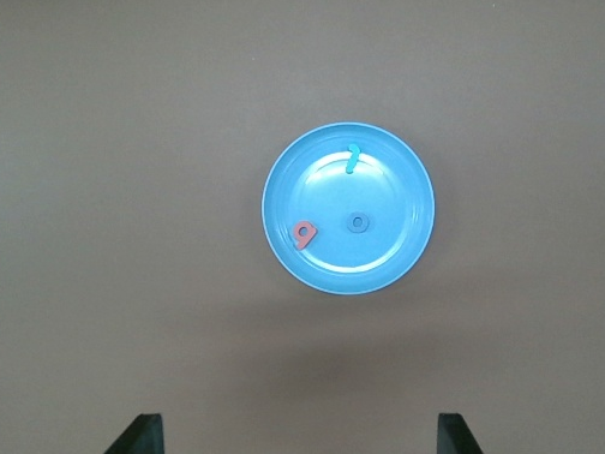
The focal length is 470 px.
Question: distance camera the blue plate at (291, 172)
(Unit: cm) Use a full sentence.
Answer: Along the camera's viewing axis, the blue plate at (291, 172) is 54.9 cm out.

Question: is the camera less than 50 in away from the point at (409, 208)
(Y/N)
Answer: Y

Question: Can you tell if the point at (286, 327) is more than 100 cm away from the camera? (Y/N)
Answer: N

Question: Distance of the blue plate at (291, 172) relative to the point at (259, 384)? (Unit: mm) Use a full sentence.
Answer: As the crow flies, the point at (259, 384) to the blue plate at (291, 172) is 268 mm.

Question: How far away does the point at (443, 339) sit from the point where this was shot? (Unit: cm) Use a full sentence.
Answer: The distance from the camera to the point at (443, 339) is 55.8 cm.

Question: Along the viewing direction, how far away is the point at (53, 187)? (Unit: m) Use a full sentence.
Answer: Looking through the camera, the point at (53, 187) is about 0.587 m away.

